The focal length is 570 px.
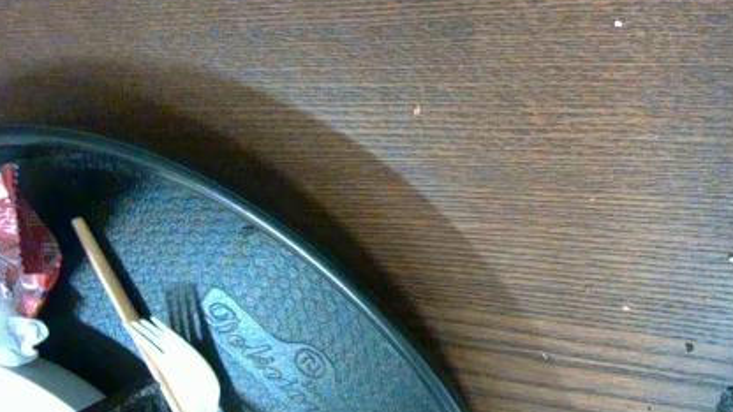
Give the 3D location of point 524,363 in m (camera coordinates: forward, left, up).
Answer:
(0.203, -0.058, -0.058)

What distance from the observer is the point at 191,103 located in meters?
0.22

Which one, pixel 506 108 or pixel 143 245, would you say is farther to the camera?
pixel 143 245

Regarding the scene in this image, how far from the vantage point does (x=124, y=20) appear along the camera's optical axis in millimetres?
221

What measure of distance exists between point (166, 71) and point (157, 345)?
0.12m

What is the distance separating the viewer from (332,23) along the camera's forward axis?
0.19 metres

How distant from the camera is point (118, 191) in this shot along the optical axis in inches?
9.73

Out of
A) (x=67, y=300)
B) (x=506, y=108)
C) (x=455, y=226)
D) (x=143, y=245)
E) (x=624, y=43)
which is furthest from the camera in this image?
(x=67, y=300)

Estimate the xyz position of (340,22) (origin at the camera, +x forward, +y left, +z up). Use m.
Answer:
(0.185, 0.008, 0.059)

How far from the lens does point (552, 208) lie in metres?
0.18

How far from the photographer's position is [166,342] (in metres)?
0.26

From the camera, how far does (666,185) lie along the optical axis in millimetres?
161

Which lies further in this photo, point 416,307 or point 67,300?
point 67,300

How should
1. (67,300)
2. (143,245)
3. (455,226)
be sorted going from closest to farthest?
(455,226) < (143,245) < (67,300)

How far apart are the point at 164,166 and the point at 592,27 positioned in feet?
0.49

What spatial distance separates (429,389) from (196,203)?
11.5 centimetres

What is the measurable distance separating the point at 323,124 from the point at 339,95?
0.040ft

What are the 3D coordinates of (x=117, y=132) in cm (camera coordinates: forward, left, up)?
(24.1, 9.8, 2.9)

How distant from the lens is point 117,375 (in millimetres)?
289

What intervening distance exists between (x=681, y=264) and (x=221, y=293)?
0.18m

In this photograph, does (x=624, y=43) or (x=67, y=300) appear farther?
(x=67, y=300)

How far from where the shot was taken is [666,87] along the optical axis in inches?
5.97

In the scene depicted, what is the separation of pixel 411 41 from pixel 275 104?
56mm
